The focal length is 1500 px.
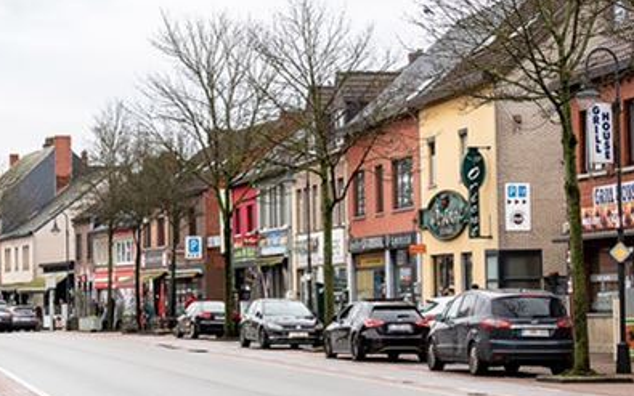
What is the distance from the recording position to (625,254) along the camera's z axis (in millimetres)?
30417

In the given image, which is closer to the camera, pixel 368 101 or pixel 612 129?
pixel 612 129

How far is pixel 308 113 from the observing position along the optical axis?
4781cm

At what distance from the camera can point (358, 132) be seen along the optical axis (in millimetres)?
48976

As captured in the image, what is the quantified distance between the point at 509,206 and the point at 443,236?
4.61 meters

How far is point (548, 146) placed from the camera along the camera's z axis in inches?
1794

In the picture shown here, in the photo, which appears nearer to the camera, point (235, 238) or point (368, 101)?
point (368, 101)

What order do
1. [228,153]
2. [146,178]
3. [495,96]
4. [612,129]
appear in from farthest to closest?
[146,178]
[228,153]
[612,129]
[495,96]

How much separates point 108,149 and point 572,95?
4542 cm

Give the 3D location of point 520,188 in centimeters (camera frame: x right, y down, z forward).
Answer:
(589, -27, 4365)

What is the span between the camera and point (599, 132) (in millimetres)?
37438

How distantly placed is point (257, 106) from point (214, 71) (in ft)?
11.4

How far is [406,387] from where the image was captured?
25899 millimetres

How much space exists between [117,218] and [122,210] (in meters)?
2.07

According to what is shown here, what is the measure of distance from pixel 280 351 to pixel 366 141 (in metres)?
12.8

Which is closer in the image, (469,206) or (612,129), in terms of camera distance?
(612,129)

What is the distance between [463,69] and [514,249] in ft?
37.5

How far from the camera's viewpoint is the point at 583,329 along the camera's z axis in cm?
2777

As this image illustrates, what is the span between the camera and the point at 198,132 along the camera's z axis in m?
56.9

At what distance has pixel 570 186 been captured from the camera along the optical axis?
28.3 meters

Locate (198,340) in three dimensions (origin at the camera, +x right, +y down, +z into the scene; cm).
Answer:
(-441, 531, 5547)

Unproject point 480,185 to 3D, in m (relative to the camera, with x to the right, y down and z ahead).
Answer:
(4.97, -0.39, 45.84)

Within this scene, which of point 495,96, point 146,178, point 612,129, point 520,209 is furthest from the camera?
point 146,178
